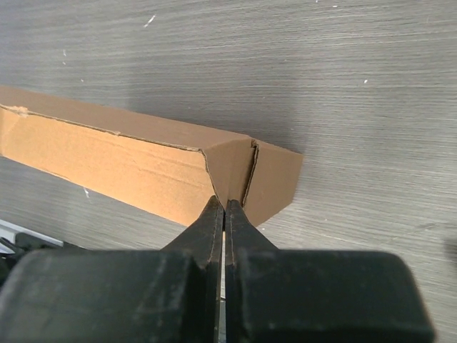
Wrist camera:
**Tell me whether the jaws would still fall short of the cardboard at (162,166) once pushed 6.1 cm along their axis.**
no

**What's the left-right separation from the fingertips to the cardboard?**
left: 4.0 cm

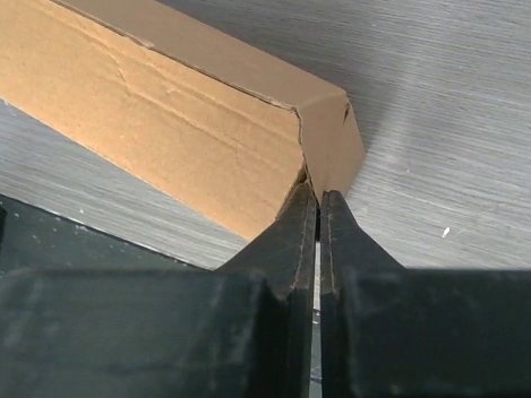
**What's the left-right separation from the fingertips to the cardboard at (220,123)?**
left: 3.7 cm

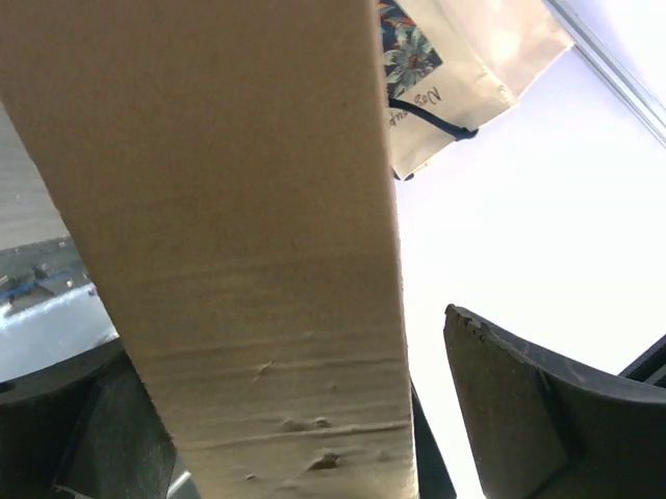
**What's the left-right separation from the fingertips to the cardboard at (204,137)?**
left: 1.7 cm

